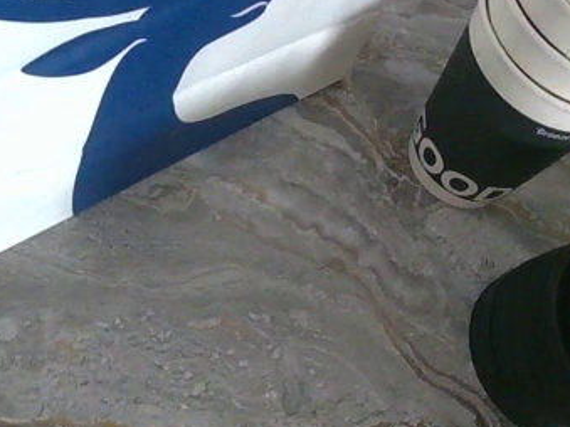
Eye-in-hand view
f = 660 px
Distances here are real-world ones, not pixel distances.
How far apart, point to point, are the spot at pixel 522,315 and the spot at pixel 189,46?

18.1 cm.

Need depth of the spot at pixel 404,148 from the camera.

37.0 cm.

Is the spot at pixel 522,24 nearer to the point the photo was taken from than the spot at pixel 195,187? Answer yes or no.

Yes.

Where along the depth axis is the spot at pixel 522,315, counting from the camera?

28.6 cm.

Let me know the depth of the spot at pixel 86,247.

30.0 cm.

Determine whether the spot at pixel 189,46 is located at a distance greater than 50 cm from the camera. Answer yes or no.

No.

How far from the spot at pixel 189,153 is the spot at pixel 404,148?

12.2 cm.

